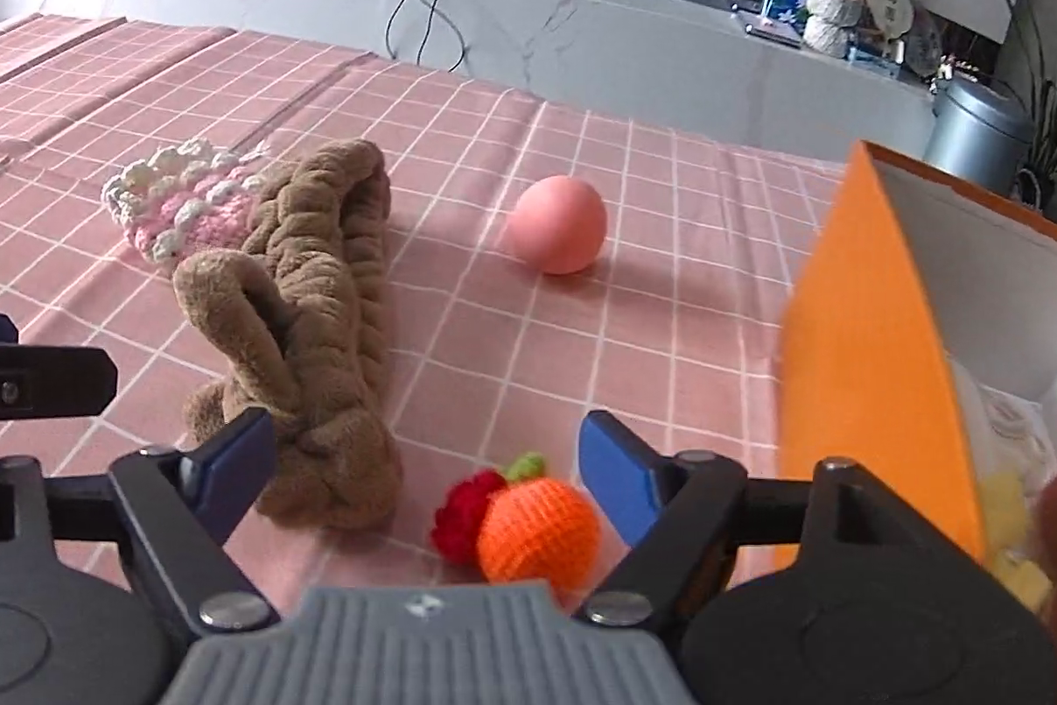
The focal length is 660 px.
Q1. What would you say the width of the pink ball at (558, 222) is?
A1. 49 mm

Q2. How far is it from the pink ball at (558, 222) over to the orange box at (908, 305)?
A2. 180 mm

